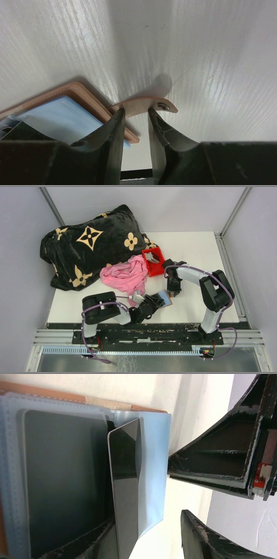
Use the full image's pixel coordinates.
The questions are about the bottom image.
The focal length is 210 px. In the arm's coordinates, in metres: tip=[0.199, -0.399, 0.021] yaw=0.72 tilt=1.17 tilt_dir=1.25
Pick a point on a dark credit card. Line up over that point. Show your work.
Dark credit card: pixel (124, 492)
Where the gripper would land: (137, 511)
Gap right in the picture ≈ -0.021 m
Gap up in the picture ≈ 0.023 m
Picture right, in the arm's axes = (cos(yaw), sin(yaw)) = (cos(0.72), sin(0.72)) = (0.752, 0.659)
Picture up, in the arm's axes = (-sin(yaw), cos(yaw)) = (-0.659, 0.752)
Move = gap right · picture right + gap up · picture up = -0.021 · (0.752, 0.659) + 0.023 · (-0.659, 0.752) = (-0.031, 0.003) m
Target = tip + move = (0.199, -0.399) + (-0.031, 0.003) = (0.168, -0.396) m
Distance to move = √((-0.031)² + 0.003²) = 0.031 m
Lined up before moving (within 0.02 m)? 0.031 ≥ 0.02, so no
